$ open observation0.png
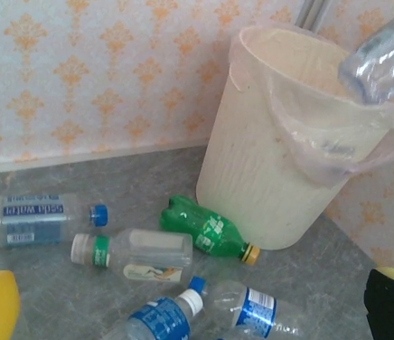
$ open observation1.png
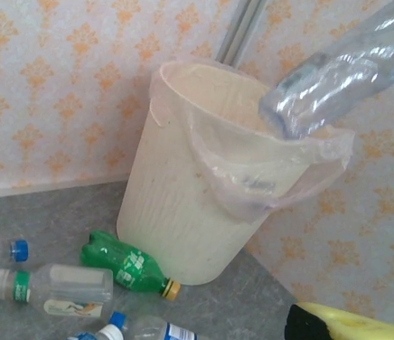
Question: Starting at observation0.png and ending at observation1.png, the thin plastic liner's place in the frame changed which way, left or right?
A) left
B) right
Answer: A

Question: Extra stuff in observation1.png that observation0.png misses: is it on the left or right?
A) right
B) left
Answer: A

